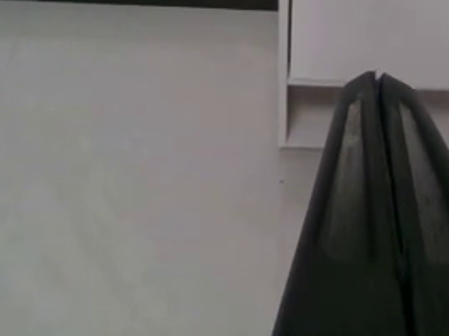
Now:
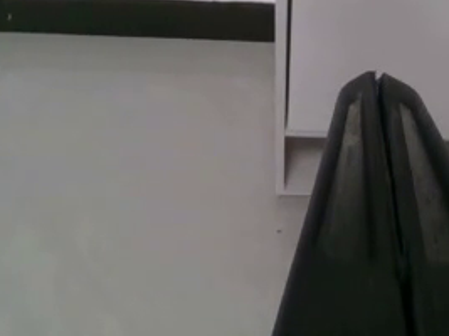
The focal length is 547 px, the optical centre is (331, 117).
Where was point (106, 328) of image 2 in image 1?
[121, 263]
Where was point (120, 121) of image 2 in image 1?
[131, 81]
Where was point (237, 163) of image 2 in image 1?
[242, 119]
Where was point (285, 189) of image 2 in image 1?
[287, 140]
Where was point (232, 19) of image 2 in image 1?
out of view
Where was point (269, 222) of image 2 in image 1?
[273, 172]
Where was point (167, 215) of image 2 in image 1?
[176, 165]
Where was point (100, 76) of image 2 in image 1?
[111, 41]
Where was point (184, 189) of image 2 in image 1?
[192, 141]
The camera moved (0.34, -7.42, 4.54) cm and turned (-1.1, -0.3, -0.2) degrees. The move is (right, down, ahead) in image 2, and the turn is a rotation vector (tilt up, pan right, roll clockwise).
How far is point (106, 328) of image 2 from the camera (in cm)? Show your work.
Same point in image 1: (121, 263)
Lens distortion: small
Without the rotation = (121, 263) rotated by (1.1, 0.3, 0.2) degrees = (125, 251)
Disparity in y = 251 - 328 = -77 px
Pixels from centre = 251 - 117 = 134 px
Depth = (focal length * move down - pixels from centre * move ahead) / disparity = (547 * (-7.42) - 134 * 4.54) / (-77) = (-4058.74 - 608.36) / (-77) = -4667.1 / (-77) = 60.6 cm
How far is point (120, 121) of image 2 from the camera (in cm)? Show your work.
Same point in image 1: (131, 81)
Lens distortion: small
Without the rotation = (131, 81) rotated by (1.1, 0.3, 0.2) degrees = (134, 70)
Disparity in y = 70 - 121 = -51 px
Pixels from centre = 70 - 117 = -47 px
Depth = (focal length * move down - pixels from centre * move ahead) / disparity = (547 * (-7.42) - (-47) * 4.54) / (-51) = (-4058.74 - (-213.38)) / (-51) = -3845.36 / (-51) = 75.4 cm
